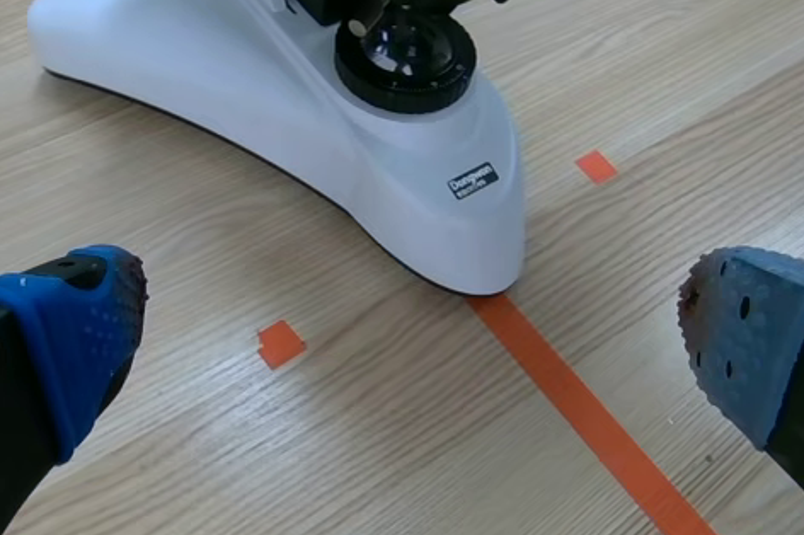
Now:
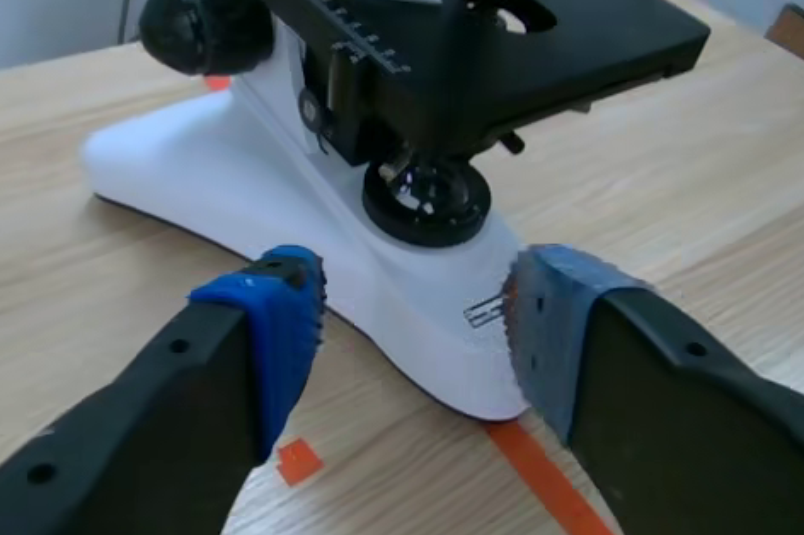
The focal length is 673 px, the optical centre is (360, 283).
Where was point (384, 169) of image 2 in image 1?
[354, 24]
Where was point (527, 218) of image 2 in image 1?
[516, 80]
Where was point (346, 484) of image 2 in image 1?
[330, 365]
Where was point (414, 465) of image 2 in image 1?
[399, 344]
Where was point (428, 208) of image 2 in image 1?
[407, 70]
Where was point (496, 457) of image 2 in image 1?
[483, 332]
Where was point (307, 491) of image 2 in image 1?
[290, 373]
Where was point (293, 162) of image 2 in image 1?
[258, 24]
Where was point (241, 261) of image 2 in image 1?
[210, 138]
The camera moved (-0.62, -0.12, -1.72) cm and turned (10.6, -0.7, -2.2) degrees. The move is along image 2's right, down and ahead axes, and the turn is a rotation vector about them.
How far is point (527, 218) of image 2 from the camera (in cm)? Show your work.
In image 1: (516, 80)
Lens distortion: small
Without the rotation = (516, 80) rotated by (-10.6, 0.7, 2.2) degrees = (524, 216)
Shift in x = 524 − 527 = -3 px, too small to triangulate
Depth ≈ 45.1 cm
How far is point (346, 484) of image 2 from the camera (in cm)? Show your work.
In image 1: (330, 365)
Lens distortion: small
Without the rotation = (330, 365) rotated by (-10.6, 0.7, 2.2) degrees = (331, 495)
Shift in x = 331 − 346 = -15 px
Pixels from centre = 331 − 360 = -29 px
Depth = (focal length × move right − pixels from centre × move ahead) / shift = (673 × (-0.62) − (-29) × (-1.72)) / (-15) = (-417.26 − 49.88) / (-15) = -467.14 / (-15) = 31.1 cm
